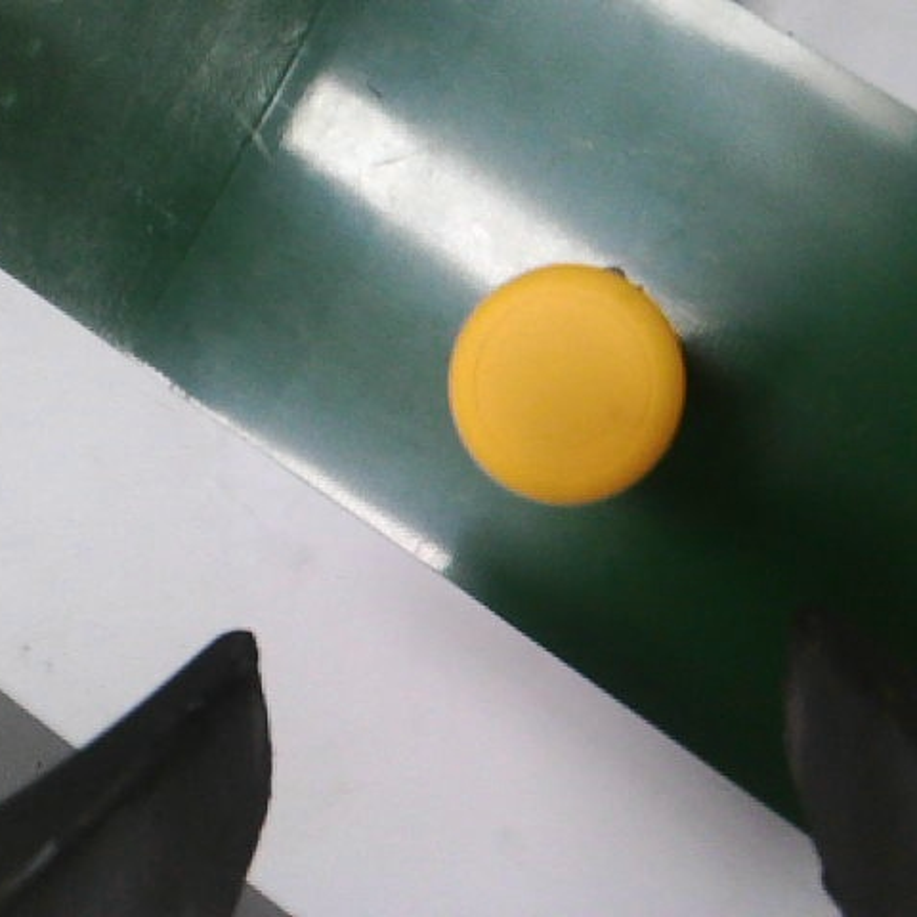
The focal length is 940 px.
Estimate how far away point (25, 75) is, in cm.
24.0
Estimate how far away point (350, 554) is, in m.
0.309
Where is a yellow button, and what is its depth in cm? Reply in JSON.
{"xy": [566, 363], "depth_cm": 14.7}
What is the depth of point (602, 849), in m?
0.302
